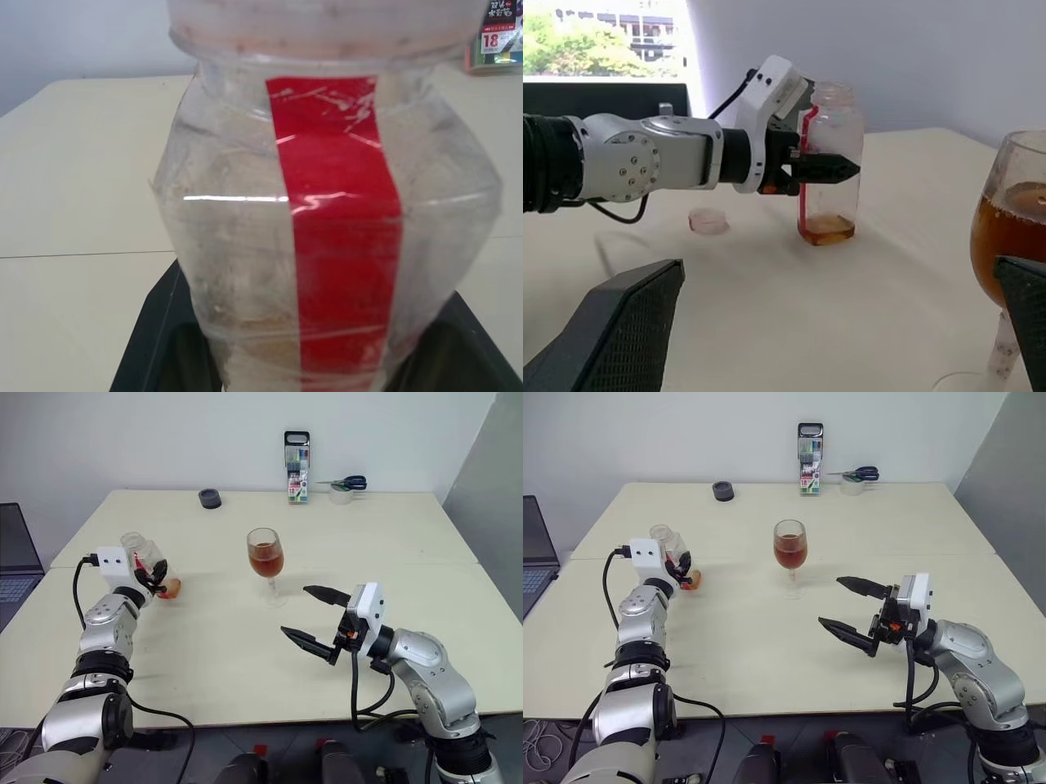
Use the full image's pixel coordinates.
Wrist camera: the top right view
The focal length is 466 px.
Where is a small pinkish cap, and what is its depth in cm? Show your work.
Location: (707, 221)
Edges: (688, 221), (727, 221)
Span in pixels = 727 - 688 = 39 px
Actual span ≈ 4.4 cm
Depth = focal length × actual span / span in pixels = 466 × 4.4 / 39 = 52.6 cm
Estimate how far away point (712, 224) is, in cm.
52.6
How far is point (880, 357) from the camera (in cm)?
35.6
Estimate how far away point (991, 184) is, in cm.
25.0
